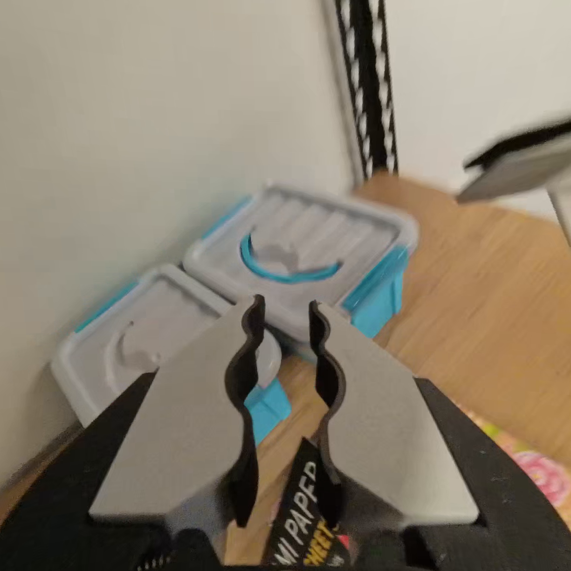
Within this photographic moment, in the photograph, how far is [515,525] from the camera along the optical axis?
0.056m

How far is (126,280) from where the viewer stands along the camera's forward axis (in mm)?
410

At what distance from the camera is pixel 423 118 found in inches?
23.18

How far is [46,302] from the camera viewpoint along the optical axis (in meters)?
0.367

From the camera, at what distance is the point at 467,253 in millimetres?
419

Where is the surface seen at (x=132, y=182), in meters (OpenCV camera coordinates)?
(-0.145, -0.093, 0.379)

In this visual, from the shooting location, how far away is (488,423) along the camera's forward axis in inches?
11.46

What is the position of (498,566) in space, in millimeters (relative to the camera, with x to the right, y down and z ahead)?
(32, 43, 51)

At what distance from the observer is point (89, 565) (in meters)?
0.052

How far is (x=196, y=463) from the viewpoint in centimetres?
6.8

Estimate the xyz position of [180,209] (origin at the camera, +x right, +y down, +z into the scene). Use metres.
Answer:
(-0.112, -0.076, 0.421)

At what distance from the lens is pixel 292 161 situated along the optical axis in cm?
49.2
